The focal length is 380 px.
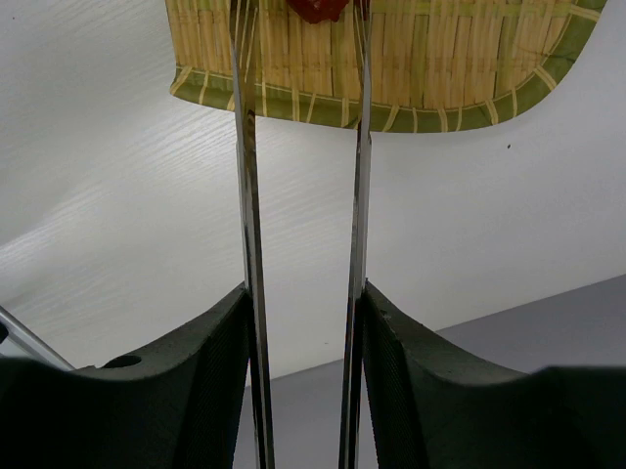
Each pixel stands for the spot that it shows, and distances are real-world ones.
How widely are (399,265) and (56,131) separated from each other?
25.3cm

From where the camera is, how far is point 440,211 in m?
0.27

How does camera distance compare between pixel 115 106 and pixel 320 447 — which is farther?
pixel 320 447

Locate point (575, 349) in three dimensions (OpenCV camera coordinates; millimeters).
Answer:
(220, 94, 318)

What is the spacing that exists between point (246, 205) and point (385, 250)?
0.358ft

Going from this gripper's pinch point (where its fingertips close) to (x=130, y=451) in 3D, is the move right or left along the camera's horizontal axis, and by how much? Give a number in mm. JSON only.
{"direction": "left", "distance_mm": 21}

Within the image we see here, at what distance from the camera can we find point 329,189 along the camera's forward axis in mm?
263

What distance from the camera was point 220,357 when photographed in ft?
0.29

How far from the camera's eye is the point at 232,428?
10.4 cm

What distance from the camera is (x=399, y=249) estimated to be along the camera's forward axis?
0.29m

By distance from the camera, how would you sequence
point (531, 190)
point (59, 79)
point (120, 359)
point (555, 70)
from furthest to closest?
point (531, 190) → point (59, 79) → point (555, 70) → point (120, 359)

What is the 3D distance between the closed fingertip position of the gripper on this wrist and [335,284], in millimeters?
164

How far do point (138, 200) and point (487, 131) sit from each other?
237mm

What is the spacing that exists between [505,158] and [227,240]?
7.92 inches

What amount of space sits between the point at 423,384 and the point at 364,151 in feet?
0.66

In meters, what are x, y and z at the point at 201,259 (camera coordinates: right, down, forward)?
(-0.086, 0.017, 0.294)

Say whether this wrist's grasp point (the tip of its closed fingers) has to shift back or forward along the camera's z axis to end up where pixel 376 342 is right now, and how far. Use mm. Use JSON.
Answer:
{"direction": "back", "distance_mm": 48}

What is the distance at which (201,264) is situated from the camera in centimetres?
29.6

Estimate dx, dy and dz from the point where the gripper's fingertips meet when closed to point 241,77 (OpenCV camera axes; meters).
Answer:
(-0.033, -0.102, 0.047)

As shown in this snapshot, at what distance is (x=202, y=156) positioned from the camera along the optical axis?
24.8 cm

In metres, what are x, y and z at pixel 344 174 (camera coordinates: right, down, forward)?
(0.021, -0.042, 0.257)

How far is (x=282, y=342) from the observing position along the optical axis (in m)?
0.35

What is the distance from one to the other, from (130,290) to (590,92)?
35.2cm

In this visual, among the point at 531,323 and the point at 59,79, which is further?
the point at 531,323

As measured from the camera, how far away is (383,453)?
92 millimetres

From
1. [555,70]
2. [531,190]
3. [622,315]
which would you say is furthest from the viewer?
[622,315]

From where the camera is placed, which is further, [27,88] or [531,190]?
[531,190]
